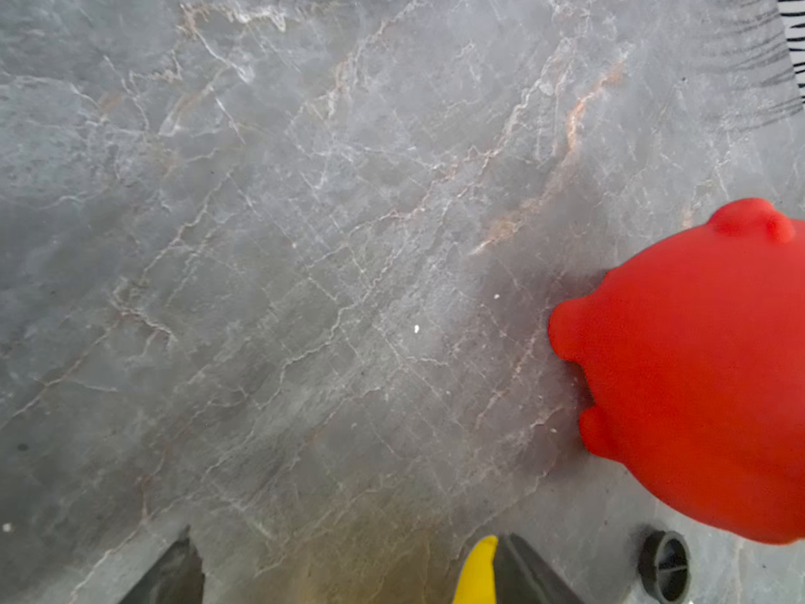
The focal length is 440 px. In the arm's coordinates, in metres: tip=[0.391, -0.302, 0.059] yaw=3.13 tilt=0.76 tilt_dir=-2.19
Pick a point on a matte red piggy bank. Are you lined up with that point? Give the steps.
Matte red piggy bank: at (778, 407)
Where the gripper would land if lowered straight down: (269, 495)
Gap right in the image ≈ 0.139 m
Gap up in the image ≈ 0.026 m
Image right, in the arm's axes = (cos(yaw), sin(yaw)) = (cos(3.13), sin(3.13)) = (-1.000, 0.012)
Image up, in the arm's axes = (-sin(yaw), cos(yaw)) = (-0.012, -1.000)
Move = gap right × image right + gap up × image up = 0.139 × (-1.000, 0.012) + 0.026 × (-0.012, -1.000) = (-0.139, -0.024) m
Goal = tip + move = (0.391, -0.302) + (-0.139, -0.024) = (0.252, -0.326) m
Distance to move = √((-0.139)² + (-0.024)²) = 0.141 m
Lined up (within 0.02 m)? 0.141 ≥ 0.02, so no
